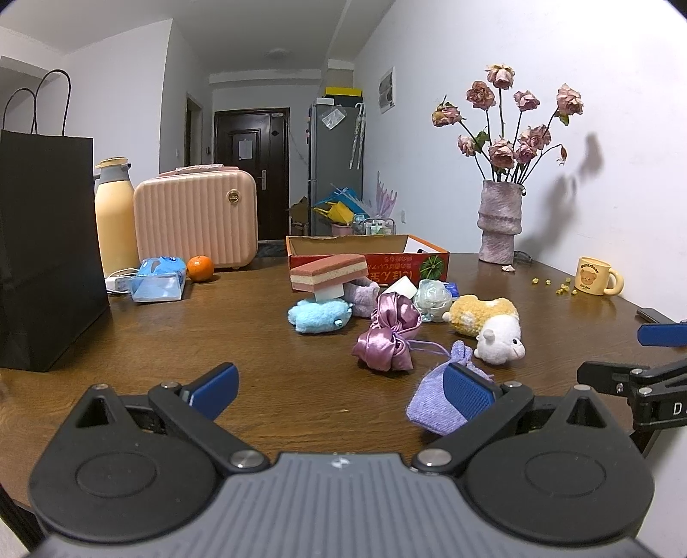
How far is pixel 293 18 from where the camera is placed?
241.1cm

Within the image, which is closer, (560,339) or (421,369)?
(421,369)

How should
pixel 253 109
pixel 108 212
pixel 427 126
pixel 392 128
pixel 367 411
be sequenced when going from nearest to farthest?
pixel 367 411
pixel 108 212
pixel 427 126
pixel 392 128
pixel 253 109

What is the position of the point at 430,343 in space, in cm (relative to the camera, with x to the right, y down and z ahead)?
(12.0, 7.7, 42.1)

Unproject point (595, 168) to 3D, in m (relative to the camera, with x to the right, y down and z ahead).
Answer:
(0.714, -0.334, 0.647)

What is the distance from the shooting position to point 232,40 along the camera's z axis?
9.142 feet

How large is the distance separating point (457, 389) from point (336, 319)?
12.86 inches

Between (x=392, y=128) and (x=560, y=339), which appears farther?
(x=392, y=128)

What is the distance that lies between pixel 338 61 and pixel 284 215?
2578 millimetres

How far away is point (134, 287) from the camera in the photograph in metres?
0.517

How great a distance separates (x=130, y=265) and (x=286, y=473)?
85.2 centimetres

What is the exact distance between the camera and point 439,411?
0.239 m

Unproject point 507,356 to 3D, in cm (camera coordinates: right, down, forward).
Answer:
(20.2, 8.5, 34.7)

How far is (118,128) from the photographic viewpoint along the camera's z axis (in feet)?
7.234

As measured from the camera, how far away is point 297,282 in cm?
48.2

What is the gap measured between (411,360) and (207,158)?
4766 millimetres

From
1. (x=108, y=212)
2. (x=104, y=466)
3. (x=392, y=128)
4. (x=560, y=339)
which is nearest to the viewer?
(x=104, y=466)

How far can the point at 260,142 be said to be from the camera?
458.7cm

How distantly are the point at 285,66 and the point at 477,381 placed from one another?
5052 millimetres

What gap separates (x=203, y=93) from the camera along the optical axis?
3.668 meters

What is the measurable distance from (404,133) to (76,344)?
7.387 feet

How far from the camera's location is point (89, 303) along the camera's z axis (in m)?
0.434
